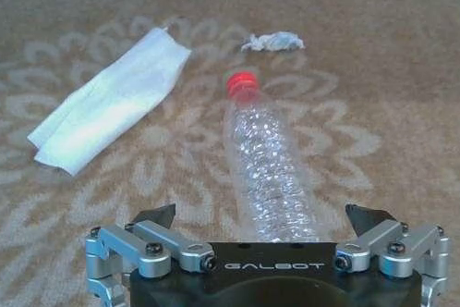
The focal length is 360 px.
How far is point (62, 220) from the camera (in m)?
0.304
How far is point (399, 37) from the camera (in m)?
0.514
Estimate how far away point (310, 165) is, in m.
0.359
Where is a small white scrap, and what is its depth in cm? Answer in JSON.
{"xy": [278, 42], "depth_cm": 46.7}
